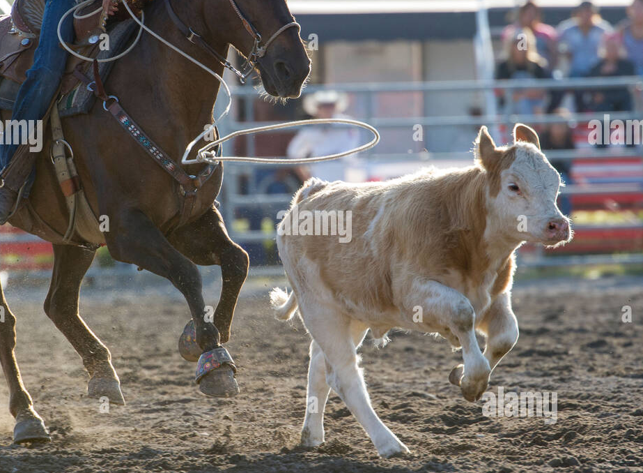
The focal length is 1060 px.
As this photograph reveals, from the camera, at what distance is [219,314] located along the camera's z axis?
530 cm

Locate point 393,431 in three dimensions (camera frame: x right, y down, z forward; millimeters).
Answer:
(364, 978, 5332)

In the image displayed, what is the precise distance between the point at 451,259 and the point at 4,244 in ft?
28.2

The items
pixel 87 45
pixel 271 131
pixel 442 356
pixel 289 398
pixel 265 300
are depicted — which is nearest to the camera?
pixel 87 45

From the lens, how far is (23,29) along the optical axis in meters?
5.52

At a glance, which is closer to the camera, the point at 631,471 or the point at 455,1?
the point at 631,471

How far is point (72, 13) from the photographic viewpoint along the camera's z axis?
211 inches

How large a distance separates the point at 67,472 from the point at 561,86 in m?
8.85

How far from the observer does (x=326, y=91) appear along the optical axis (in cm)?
1196

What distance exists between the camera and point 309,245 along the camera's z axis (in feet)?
16.6

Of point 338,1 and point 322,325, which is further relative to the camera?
point 338,1

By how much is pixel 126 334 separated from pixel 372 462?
4523 millimetres

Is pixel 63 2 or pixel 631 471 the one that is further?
pixel 63 2

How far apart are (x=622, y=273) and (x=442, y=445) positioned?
818cm

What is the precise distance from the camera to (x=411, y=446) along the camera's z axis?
499cm

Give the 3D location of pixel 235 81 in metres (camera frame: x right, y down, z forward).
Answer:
(-1.07, -1.90, 13.17)

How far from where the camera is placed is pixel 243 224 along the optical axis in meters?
12.6

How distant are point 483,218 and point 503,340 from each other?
1.80 ft

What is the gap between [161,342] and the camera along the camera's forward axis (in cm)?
845

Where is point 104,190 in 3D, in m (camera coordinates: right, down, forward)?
(-1.04, -0.22, 5.08)

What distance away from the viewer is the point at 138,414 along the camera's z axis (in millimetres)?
6018

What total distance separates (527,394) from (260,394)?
62.6 inches

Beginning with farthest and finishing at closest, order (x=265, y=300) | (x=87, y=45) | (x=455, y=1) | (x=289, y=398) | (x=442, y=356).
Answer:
(x=455, y=1)
(x=265, y=300)
(x=442, y=356)
(x=289, y=398)
(x=87, y=45)
